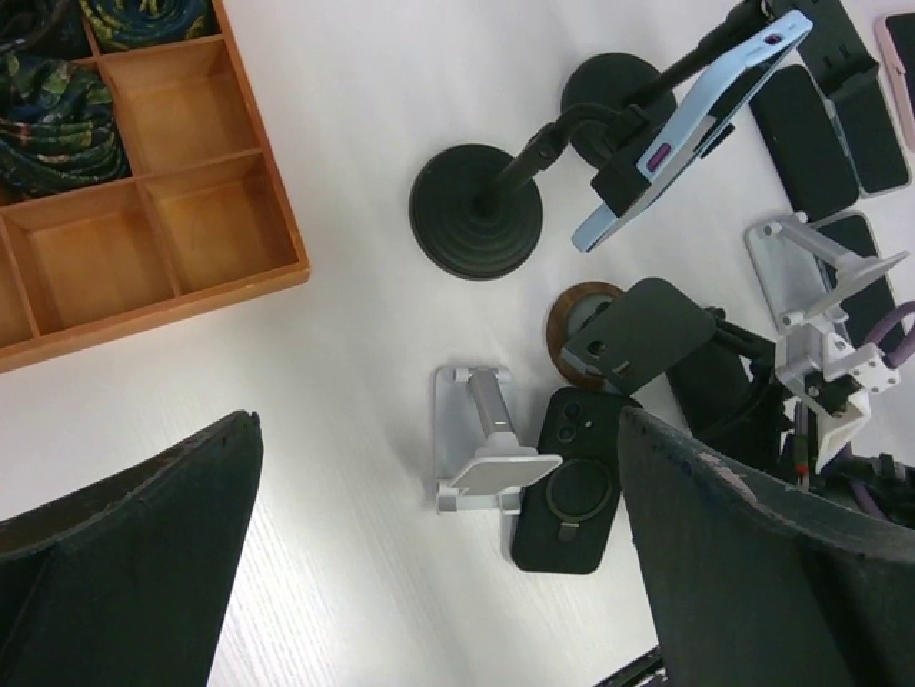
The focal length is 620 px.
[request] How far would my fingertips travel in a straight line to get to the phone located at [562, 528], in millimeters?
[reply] roughly 362 mm
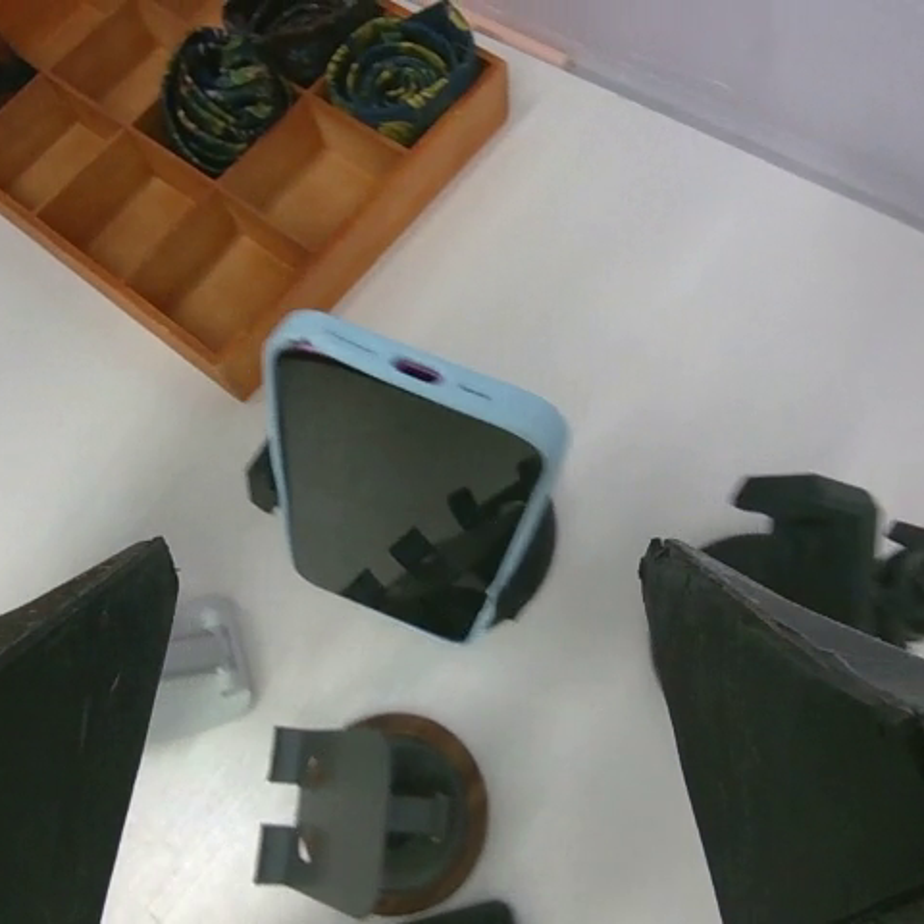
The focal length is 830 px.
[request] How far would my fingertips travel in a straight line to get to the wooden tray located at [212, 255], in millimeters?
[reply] roughly 430 mm
